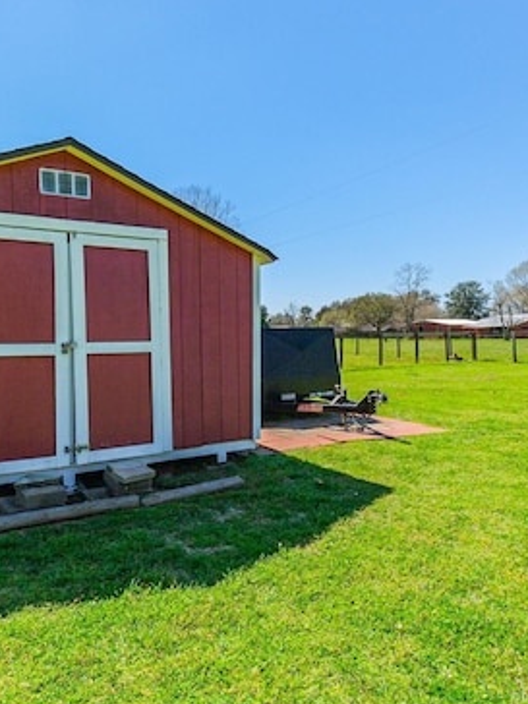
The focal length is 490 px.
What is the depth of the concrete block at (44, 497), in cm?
351.6
